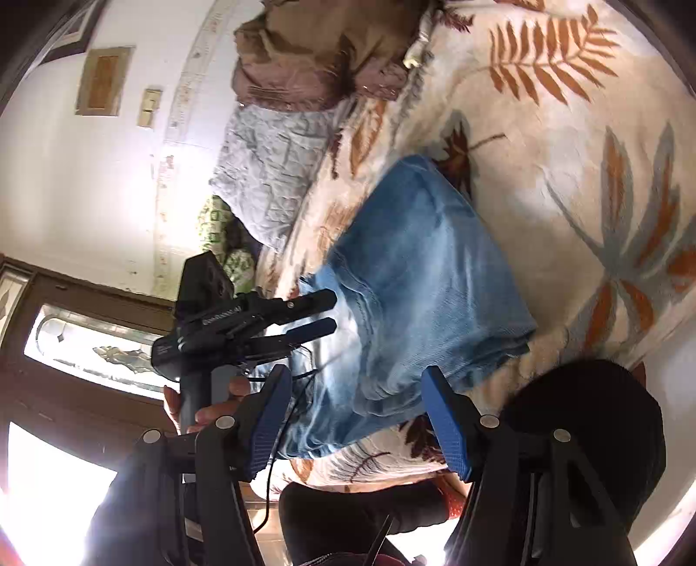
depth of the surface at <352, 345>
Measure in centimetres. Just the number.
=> 27.4
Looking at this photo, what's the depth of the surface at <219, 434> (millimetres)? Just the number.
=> 66
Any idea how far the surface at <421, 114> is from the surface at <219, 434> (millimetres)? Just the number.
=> 347
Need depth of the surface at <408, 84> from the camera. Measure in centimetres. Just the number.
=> 29.7
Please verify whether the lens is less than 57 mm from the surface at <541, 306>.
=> no
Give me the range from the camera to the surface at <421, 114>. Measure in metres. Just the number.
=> 0.258
